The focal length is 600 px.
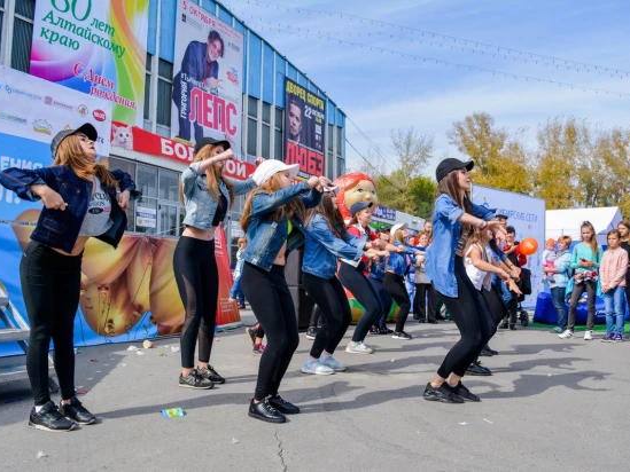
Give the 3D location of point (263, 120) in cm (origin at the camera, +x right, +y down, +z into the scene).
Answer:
(-243, -544, 2828)

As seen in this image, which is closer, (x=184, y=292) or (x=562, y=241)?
(x=184, y=292)

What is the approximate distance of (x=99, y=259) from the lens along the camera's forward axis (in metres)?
7.93

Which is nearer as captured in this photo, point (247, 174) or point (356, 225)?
point (356, 225)

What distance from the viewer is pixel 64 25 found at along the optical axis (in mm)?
17294

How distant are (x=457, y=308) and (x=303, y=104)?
27.4 m

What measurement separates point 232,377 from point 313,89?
94.4ft

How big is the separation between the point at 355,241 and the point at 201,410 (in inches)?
87.4

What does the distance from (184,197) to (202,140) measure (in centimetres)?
53

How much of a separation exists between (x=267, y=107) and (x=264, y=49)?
2.63 metres

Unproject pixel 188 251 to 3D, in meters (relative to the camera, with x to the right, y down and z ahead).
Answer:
(-1.10, 0.13, 5.23)

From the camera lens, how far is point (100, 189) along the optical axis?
14.0 feet

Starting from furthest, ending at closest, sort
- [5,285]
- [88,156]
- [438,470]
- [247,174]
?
[247,174] > [5,285] > [88,156] > [438,470]

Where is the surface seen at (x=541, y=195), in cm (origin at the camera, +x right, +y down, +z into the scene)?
(1550, -279, 4090)

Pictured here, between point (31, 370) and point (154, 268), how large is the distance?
4.90 metres

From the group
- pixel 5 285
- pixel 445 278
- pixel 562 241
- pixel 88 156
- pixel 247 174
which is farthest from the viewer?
pixel 247 174

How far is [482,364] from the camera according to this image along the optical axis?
23.9 feet

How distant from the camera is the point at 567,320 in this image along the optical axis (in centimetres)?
1154

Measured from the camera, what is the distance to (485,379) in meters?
6.25

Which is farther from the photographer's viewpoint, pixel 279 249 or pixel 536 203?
pixel 536 203

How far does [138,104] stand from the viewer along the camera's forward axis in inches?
787

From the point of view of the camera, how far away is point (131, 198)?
455 cm

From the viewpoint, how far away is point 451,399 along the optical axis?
196 inches
